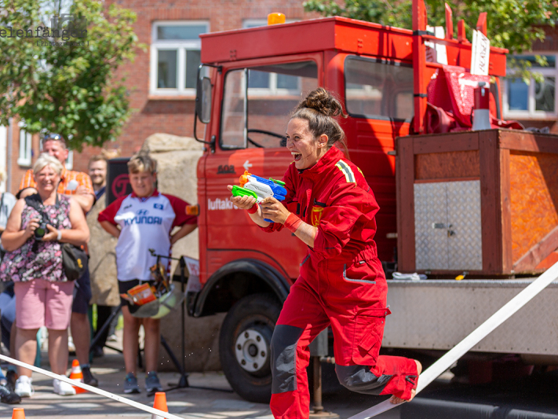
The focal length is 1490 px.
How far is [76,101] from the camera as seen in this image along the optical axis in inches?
873

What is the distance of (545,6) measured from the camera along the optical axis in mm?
20804

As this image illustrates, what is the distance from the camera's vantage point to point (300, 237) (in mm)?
7128

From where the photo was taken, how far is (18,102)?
21.5 metres

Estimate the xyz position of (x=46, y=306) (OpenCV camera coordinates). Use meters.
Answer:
(-2.00, 0.83, 12.86)

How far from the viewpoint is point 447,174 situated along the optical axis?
10240mm

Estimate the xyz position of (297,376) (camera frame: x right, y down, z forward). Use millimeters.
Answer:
(95, 840, 7532)

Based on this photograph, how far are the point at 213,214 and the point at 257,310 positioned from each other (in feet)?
3.47

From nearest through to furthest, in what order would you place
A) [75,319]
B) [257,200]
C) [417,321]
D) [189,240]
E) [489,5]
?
1. [257,200]
2. [417,321]
3. [75,319]
4. [189,240]
5. [489,5]

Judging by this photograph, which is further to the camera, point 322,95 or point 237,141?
point 237,141

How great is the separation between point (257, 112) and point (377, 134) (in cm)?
108

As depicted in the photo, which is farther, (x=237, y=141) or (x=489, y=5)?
(x=489, y=5)

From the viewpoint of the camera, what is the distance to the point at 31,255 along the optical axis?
12654 millimetres

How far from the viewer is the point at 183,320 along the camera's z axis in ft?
44.0

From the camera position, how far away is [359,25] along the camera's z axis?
11406 millimetres

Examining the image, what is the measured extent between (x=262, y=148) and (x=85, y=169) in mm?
25815

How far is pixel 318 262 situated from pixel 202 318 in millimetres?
7923

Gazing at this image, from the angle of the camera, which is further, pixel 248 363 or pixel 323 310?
pixel 248 363

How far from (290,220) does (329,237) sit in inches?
9.1

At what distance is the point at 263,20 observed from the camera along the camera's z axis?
119ft

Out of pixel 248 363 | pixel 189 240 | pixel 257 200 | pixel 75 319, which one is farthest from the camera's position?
pixel 189 240

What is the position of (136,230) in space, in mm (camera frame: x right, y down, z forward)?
(-1249, 186, 13118)

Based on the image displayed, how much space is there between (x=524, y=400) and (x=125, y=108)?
15.3m
